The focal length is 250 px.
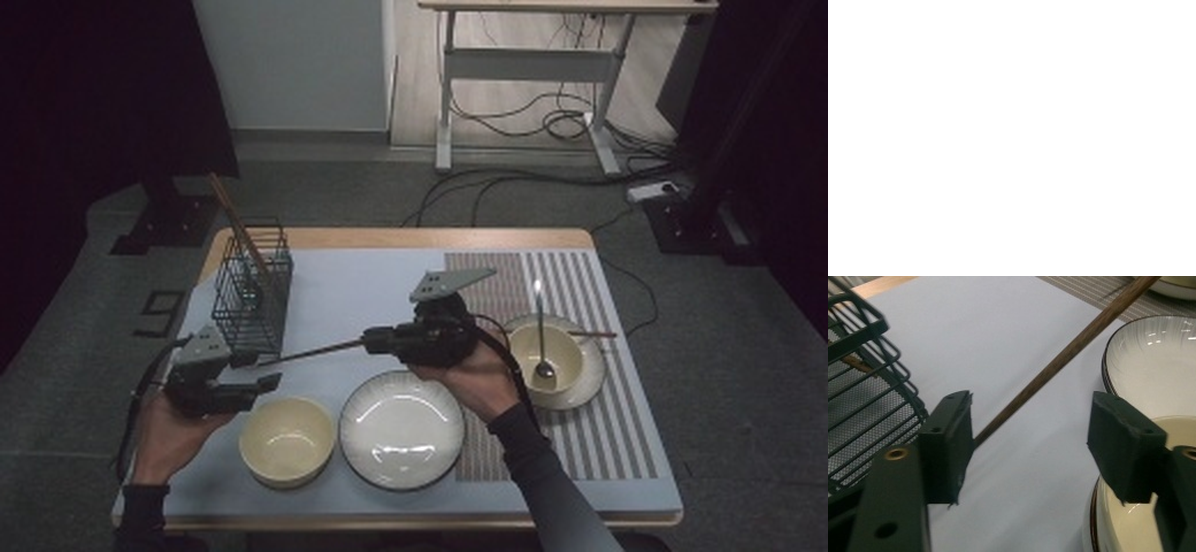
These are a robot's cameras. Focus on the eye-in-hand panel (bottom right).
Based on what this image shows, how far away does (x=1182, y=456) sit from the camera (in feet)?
0.23

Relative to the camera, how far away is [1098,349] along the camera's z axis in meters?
0.30

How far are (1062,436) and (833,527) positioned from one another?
19.2 centimetres

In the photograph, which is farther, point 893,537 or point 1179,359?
point 1179,359

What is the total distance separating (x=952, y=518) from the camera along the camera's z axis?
7.52 inches

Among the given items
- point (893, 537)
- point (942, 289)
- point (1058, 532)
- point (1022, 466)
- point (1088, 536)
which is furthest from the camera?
point (942, 289)

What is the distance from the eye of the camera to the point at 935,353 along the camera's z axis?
29.2 centimetres

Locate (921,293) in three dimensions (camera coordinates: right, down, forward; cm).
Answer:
(-13.1, -17.4, 36.2)

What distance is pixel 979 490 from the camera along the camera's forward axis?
203 millimetres

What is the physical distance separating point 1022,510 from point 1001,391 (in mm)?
120

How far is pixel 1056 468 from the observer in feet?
0.70

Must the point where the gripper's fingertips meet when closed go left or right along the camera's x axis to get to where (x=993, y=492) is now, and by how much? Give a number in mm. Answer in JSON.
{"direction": "left", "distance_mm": 27}

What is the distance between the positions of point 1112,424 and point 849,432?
0.23 m

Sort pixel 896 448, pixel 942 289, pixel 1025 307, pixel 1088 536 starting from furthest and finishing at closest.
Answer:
pixel 942 289 → pixel 1025 307 → pixel 1088 536 → pixel 896 448

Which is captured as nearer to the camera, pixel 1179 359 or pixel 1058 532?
pixel 1058 532

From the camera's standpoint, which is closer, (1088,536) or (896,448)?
(896,448)

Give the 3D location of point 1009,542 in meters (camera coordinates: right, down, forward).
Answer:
(-0.001, 0.094, 0.182)

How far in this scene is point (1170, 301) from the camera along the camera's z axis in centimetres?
35.4

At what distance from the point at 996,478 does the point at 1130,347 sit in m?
0.20

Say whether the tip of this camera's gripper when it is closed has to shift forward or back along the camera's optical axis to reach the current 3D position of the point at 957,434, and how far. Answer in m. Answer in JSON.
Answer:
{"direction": "back", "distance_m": 0.028}

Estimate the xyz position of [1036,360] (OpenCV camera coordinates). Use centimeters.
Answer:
(2.9, -6.1, 28.7)

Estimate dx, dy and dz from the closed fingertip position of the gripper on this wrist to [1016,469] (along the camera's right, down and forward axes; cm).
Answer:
(-0.8, 4.6, 10.2)

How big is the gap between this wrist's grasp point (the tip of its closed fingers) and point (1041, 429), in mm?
126

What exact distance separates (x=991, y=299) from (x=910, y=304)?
0.372 feet

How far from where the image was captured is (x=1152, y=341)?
0.28 meters

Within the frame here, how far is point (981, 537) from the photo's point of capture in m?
0.18

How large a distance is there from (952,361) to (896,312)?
0.13 m
